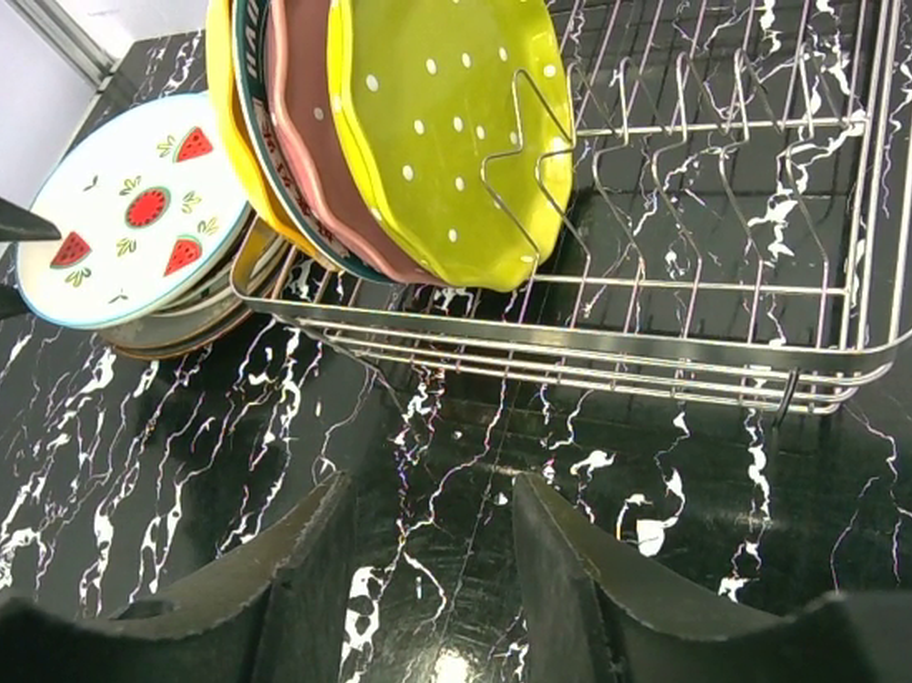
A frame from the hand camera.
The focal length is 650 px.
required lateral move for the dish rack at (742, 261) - right
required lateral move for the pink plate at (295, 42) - left
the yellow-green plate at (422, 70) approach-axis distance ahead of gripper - 25 cm
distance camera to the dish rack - 36 cm
